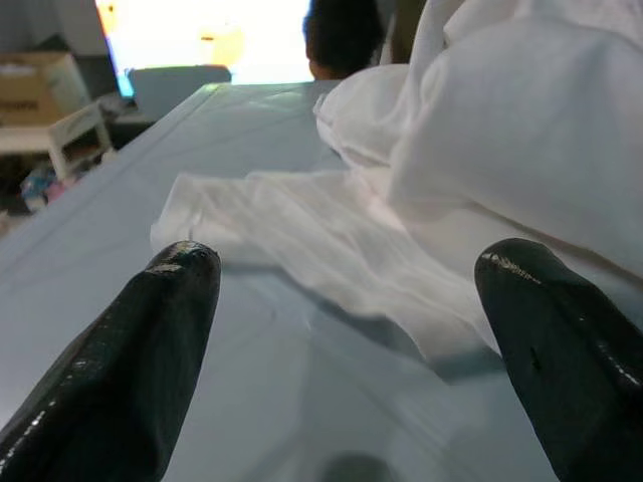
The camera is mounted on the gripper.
The point at (93,218) farther than the point at (516,245) by? -> 14.9 centimeters
Calculate the distance from the point at (344,277) to the point at (359,458). -> 7.1 centimeters
Checking: how far is the point at (359,458) from my camera right now? -> 11.5 centimeters
Tell me how far into the scene the point at (80,282) sits, measured from the camera. -> 18.8 centimeters
Is it the point at (143,342) or the point at (344,277) that's closer to the camera? -> the point at (143,342)
